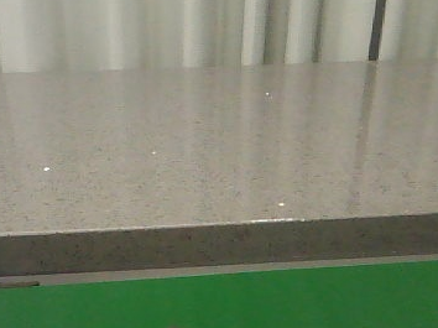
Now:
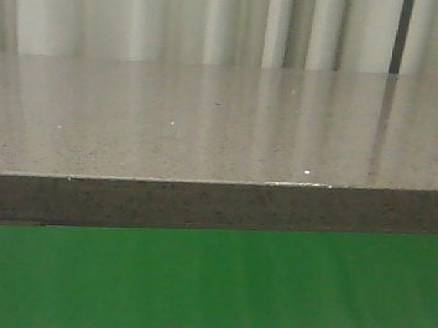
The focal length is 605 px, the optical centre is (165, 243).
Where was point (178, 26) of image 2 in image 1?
[157, 32]
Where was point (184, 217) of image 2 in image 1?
[170, 258]
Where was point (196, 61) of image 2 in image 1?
[176, 65]
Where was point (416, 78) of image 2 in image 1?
[394, 65]
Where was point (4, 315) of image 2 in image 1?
out of view
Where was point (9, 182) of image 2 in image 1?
[3, 242]
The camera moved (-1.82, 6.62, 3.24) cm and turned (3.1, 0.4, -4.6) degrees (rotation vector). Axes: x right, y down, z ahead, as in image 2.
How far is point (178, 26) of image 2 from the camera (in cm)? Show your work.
In image 1: (157, 32)
Lens distortion: small
Without the rotation = (157, 32) rotated by (-3.1, -0.4, 4.6) degrees = (168, 68)
Parallax in y = 68 - 26 = 42 px
Pixels from centre = 68 - 243 = -175 px
Depth = (focal length * move down - pixels from centre * move ahead) / parallax = (605 * 6.62 - (-175) * 3.24) / 42 = (4005.1 - (-567)) / 42 = 4572.1 / 42 = 108.9 cm
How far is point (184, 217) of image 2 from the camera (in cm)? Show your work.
In image 1: (170, 258)
Lens distortion: small
Without the rotation = (170, 258) rotated by (-3.1, -0.4, 4.6) degrees = (163, 291)
Parallax in y = 291 - 217 = 74 px
Pixels from centre = 291 - 243 = 48 px
Depth = (focal length * move down - pixels from centre * move ahead) / parallax = (605 * 6.62 - 48 * 3.24) / 74 = (4005.1 - 155.52) / 74 = 3849.58 / 74 = 52.0 cm
